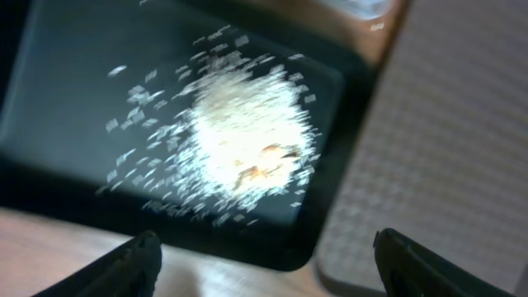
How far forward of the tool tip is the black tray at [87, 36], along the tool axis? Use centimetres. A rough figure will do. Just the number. 15
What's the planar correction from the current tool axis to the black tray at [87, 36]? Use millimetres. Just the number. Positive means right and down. -134, -60
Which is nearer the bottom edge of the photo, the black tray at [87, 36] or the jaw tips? the jaw tips
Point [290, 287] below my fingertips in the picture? yes
